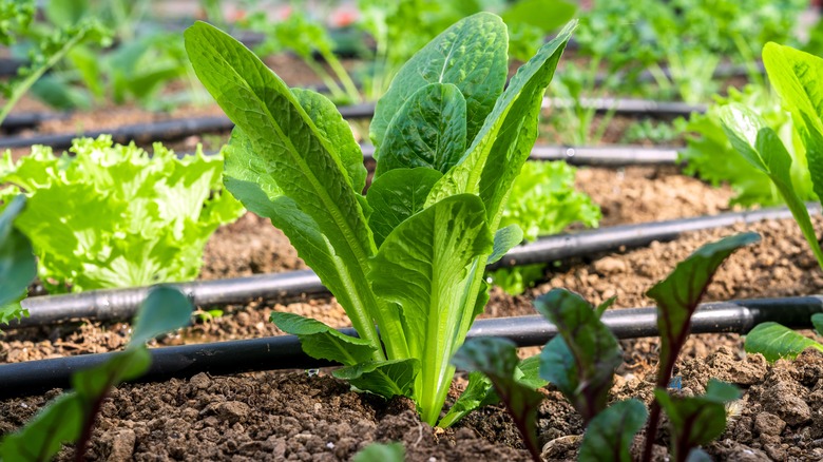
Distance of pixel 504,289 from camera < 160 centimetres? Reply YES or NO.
YES

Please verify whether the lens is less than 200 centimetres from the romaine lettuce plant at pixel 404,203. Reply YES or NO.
YES

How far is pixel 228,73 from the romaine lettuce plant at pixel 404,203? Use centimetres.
approx. 12.7 centimetres

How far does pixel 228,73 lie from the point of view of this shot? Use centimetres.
approx. 77.2 centimetres

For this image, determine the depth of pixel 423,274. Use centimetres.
approx. 79.6 centimetres

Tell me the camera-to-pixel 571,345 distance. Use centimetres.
approx. 72.9 centimetres

